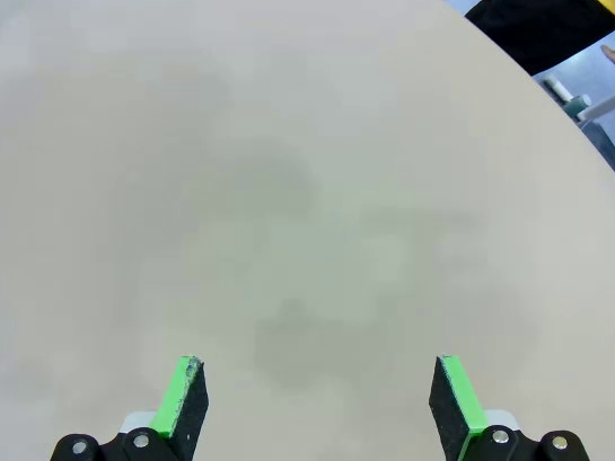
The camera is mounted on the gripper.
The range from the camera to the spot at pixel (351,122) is 0.287 m.
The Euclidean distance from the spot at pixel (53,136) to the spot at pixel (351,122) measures 0.216 m.
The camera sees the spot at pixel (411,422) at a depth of 0.258 m.
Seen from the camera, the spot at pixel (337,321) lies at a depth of 0.261 m.
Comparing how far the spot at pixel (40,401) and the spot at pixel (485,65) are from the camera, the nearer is the spot at pixel (40,401).
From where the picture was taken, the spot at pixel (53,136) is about 0.249 m away.
